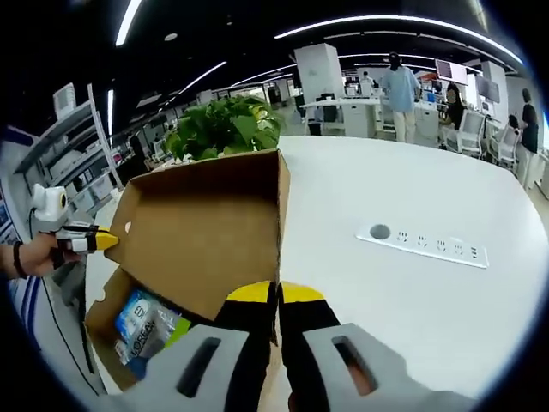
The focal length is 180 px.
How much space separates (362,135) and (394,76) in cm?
115.1

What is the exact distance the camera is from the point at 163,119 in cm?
494.7

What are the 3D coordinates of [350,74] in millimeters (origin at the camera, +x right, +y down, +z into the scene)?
(2556, -4384, 4614)

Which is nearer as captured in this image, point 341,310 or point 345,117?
point 341,310

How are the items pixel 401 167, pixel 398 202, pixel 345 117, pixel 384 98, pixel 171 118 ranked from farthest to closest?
pixel 171 118
pixel 345 117
pixel 384 98
pixel 401 167
pixel 398 202

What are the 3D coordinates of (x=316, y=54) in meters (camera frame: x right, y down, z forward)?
(1.163, -4.149, 3.689)

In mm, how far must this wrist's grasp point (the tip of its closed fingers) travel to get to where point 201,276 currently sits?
102

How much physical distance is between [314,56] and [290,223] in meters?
5.485

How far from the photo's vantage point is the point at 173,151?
46.5 cm

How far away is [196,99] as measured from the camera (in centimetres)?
540.1

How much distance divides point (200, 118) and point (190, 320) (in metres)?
0.408

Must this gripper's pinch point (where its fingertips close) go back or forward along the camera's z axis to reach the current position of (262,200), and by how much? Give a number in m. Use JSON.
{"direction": "forward", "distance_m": 0.052}

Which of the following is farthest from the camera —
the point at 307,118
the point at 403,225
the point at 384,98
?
the point at 307,118

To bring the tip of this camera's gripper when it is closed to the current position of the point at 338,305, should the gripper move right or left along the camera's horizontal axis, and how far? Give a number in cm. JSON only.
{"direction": "right", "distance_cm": 7.4}

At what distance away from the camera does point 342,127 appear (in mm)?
3716

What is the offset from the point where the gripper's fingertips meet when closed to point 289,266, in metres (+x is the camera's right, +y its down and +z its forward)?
(0.012, 0.048, 0.153)

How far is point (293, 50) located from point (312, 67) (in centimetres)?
88.6

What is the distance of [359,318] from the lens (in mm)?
178

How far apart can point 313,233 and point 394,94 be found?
7.925 feet

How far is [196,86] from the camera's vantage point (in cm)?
500.2

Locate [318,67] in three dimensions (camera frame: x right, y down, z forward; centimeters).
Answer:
(121.9, -381.4, 393.1)

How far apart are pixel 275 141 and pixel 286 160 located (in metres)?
0.188

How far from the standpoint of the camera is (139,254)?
215 millimetres

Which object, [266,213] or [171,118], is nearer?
[266,213]

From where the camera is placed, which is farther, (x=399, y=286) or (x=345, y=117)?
(x=345, y=117)

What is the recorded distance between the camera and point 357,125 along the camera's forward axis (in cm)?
246.7

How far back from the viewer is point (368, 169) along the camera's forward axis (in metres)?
0.482
